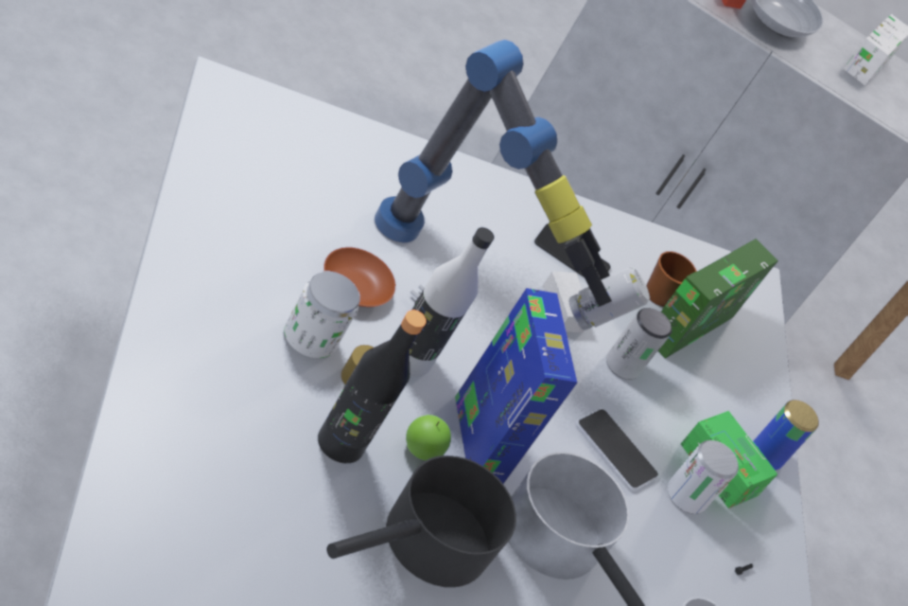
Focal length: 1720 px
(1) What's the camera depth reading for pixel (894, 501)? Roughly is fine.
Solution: Pixel (894, 501) has a depth from the camera of 4.3 m.
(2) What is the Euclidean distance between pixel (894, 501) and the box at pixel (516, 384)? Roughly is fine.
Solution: The direct distance between pixel (894, 501) and the box at pixel (516, 384) works out to 2.1 m.
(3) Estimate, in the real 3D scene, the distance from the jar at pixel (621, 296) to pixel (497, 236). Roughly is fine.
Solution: The direct distance between the jar at pixel (621, 296) and pixel (497, 236) works out to 0.4 m.
